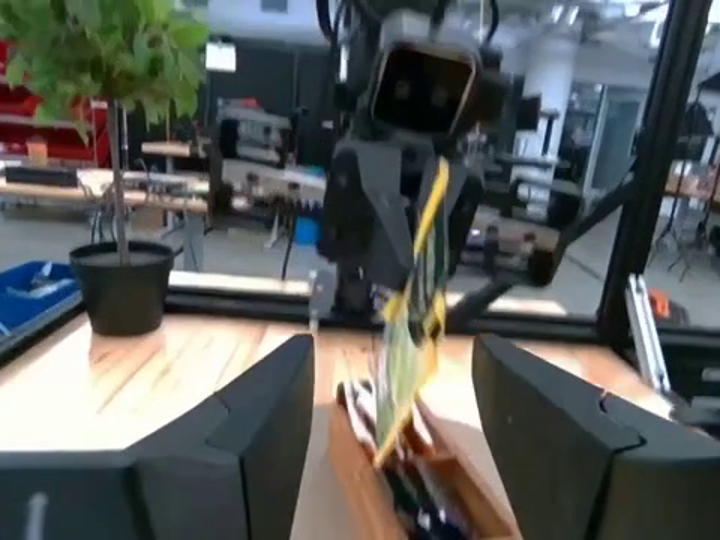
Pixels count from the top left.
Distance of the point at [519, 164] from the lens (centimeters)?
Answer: Roughly 366.3 cm.
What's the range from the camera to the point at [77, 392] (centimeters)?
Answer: Roughly 45.8 cm.
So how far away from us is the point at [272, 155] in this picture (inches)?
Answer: Roughly 9.2 in.
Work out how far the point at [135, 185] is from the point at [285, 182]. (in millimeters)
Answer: Roughly 1992 mm.
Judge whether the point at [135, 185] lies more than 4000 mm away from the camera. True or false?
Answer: False.
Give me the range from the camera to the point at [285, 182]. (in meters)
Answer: Roughly 0.231 m.
